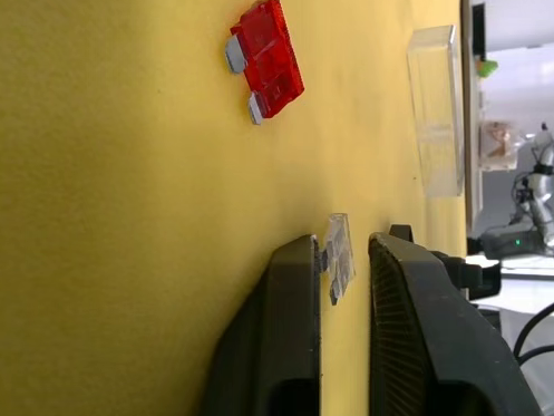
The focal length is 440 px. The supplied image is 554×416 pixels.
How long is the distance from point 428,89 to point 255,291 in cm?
19.3

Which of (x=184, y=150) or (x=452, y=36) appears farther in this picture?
(x=452, y=36)

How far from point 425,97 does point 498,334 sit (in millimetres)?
198

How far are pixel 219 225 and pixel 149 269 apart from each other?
0.052ft

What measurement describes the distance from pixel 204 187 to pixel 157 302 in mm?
19

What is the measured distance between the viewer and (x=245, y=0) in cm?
8.5

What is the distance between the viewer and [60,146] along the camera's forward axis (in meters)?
0.049

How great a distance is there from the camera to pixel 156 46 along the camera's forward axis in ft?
0.204

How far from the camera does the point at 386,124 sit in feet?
0.594

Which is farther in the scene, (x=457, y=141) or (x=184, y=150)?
(x=457, y=141)

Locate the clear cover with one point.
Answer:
[436,113]

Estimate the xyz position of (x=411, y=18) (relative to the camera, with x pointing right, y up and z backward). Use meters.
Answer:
(0.076, 0.107, -0.244)

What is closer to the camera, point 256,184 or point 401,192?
point 256,184

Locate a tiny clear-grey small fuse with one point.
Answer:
[338,259]

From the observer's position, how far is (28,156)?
0.045 meters

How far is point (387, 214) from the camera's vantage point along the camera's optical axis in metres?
0.181

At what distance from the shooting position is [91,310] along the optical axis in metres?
0.053

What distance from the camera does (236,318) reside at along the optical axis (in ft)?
0.245

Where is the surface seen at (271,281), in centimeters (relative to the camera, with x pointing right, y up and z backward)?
(-0.1, -1.3, -7.9)
